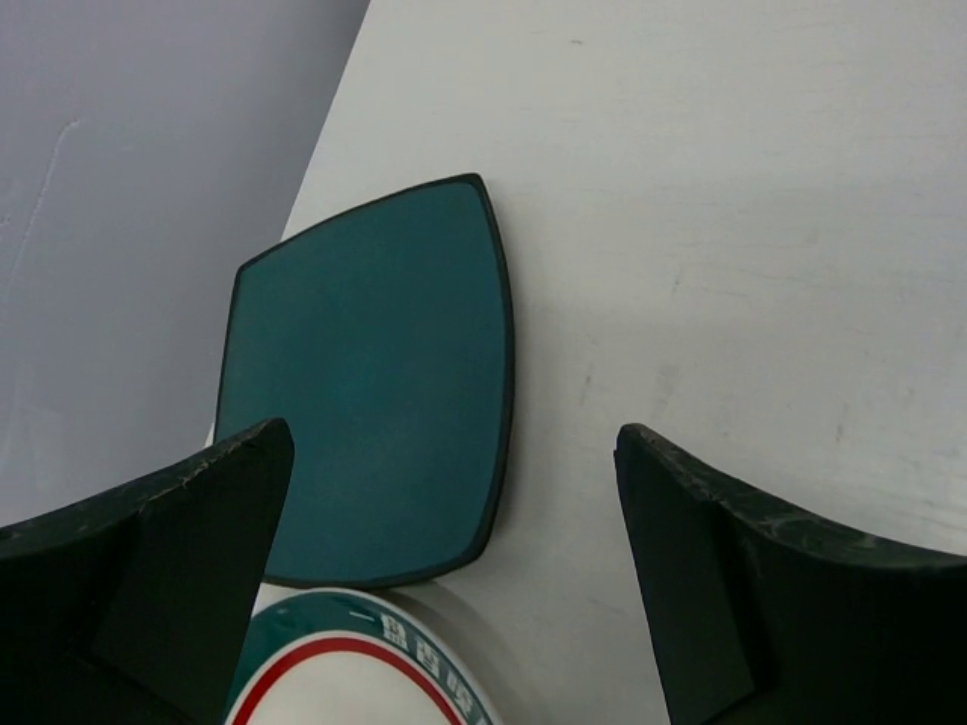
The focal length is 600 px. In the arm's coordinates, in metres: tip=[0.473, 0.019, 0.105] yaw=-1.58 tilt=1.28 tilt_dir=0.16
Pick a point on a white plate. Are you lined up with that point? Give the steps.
White plate: pixel (355, 680)
Spot straight below the gripper: (584, 486)
Offset right in the picture: about -0.105 m
Offset up in the picture: about -0.074 m
Picture right, in the arm's axes = (cos(yaw), sin(yaw)) = (cos(-1.58), sin(-1.58)) = (-0.009, -1.000)
Picture up, in the arm's axes = (-sin(yaw), cos(yaw)) = (1.000, -0.009)
Move = offset right * picture right + offset up * picture up = -0.105 * (-0.009, -1.000) + (-0.074) * (1.000, -0.009) = (-0.073, 0.106) m
Goal = tip + move = (0.473, 0.019) + (-0.073, 0.106) = (0.400, 0.125) m
Length of the move = sqrt((-0.073)^2 + 0.106^2) = 0.129 m
Lined up (within 0.02 m)? 0.129 >= 0.02, so no
